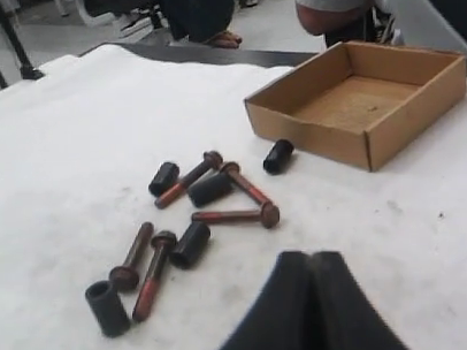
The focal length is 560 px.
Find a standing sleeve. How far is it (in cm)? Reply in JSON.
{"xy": [107, 307], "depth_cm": 34.9}
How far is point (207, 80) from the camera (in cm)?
69.4
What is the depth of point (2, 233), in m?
0.480
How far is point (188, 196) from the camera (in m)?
0.479
